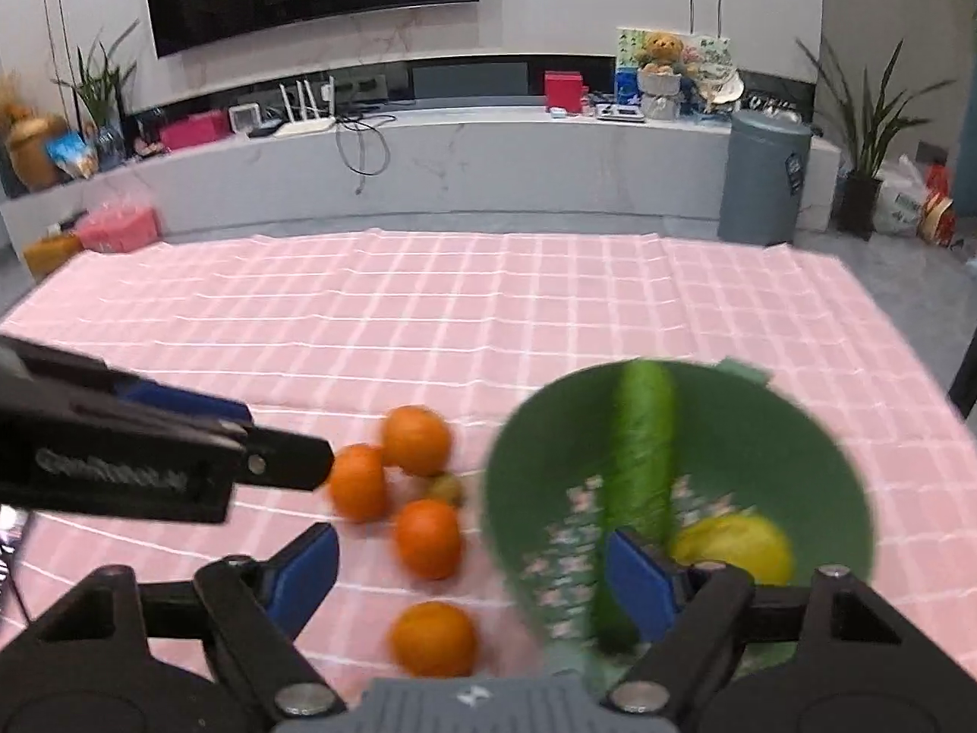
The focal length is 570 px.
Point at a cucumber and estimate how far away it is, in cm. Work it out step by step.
Location: (636, 489)
Endpoints: (603, 504), (671, 511)
Span in the image = √((671 − 603)² + (511 − 504)²) = 68 px
True span ≈ 3.6 cm
Depth = focal length × true span / span in the image = 570 × 3.6 / 68 = 30.2 cm
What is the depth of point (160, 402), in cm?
18.7
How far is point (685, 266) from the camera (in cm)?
59.7
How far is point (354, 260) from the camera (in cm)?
64.8
